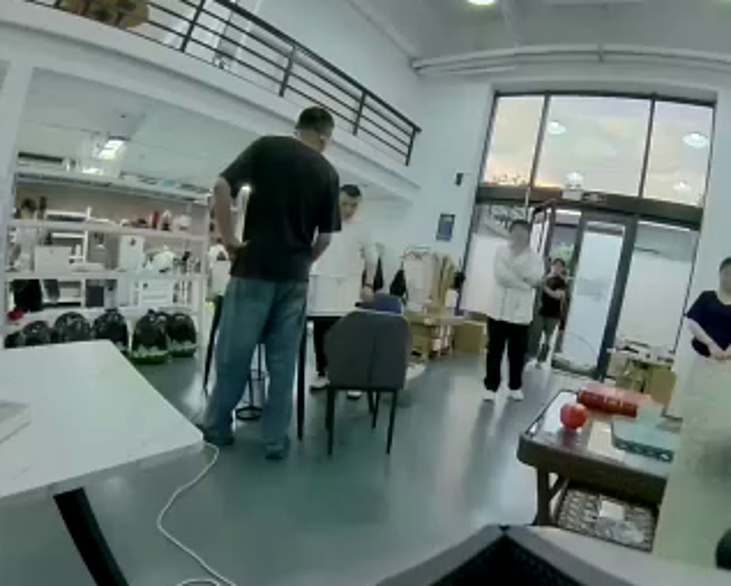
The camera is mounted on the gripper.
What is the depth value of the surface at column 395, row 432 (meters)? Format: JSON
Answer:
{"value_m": 2.19}
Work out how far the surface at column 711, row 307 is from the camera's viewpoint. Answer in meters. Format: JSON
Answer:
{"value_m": 1.54}
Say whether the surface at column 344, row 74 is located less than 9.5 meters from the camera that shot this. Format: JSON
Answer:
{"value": true}
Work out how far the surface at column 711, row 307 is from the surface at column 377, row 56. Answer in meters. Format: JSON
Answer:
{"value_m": 5.38}
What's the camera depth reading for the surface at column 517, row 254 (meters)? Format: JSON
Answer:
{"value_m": 2.78}
